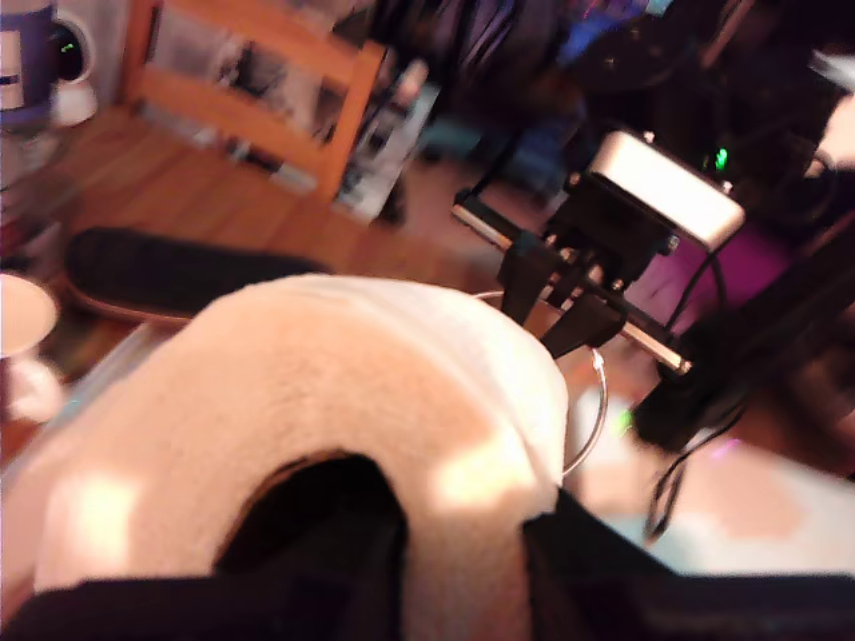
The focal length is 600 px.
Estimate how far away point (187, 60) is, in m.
1.211
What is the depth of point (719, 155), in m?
0.358
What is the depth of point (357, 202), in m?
1.528
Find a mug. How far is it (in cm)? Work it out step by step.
Position in the image: (34, 394)
Edge pixels: (26, 279), (34, 420)
Size in the image = sqrt((34 - 26)**2 + (420 - 279)**2) = 141 px
True size ~ 10.0 cm
Distance from the camera = focal length * true size / size in the image = 600 * 10.0 / 141 = 42.6 cm
